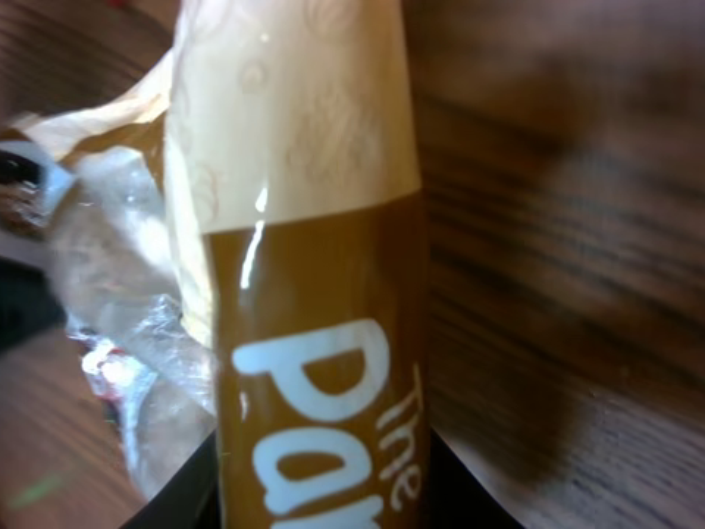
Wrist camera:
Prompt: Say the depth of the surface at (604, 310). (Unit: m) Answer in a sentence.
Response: The surface at (604, 310) has a depth from the camera of 0.098 metres.

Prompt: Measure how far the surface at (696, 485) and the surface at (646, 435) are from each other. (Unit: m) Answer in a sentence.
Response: distance from the surface at (696, 485) to the surface at (646, 435) is roughly 0.012 metres

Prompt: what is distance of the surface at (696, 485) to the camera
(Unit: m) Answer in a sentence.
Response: The z-distance from the camera to the surface at (696, 485) is 0.097 metres.

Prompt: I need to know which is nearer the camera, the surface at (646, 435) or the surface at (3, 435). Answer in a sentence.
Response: The nearer to the camera, of the surface at (646, 435) and the surface at (3, 435), is the surface at (646, 435).

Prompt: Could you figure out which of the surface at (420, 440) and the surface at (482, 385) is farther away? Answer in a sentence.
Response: Of the surface at (420, 440) and the surface at (482, 385), the more remote from the camera is the surface at (482, 385).

